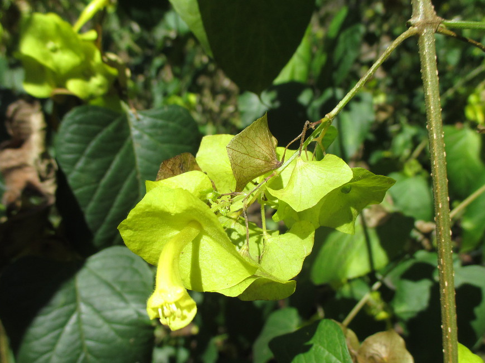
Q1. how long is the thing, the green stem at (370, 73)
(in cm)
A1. Approximately 2.8 centimetres

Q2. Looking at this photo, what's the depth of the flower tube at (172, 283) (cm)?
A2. Approximately 9.3 centimetres

